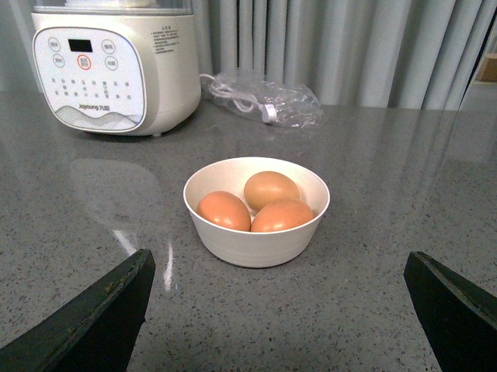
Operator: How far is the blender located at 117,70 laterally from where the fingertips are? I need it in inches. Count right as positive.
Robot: -6.9
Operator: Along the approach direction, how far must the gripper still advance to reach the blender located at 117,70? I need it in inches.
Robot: 13.1
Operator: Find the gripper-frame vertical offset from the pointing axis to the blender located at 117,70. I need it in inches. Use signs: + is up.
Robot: 0.3
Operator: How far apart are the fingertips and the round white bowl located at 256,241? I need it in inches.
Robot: 4.3
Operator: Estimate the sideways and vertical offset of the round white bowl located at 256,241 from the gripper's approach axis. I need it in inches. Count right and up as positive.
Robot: -0.1, -2.6
